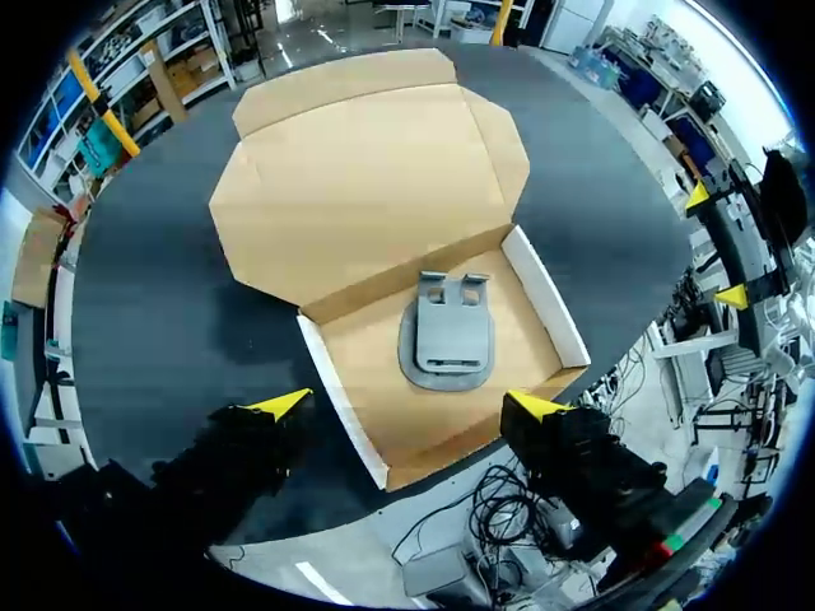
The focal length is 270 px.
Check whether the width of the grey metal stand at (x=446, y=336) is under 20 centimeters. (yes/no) Yes.
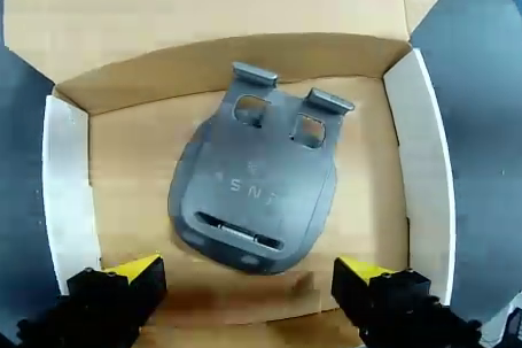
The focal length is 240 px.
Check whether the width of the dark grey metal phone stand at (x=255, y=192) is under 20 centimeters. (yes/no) Yes.
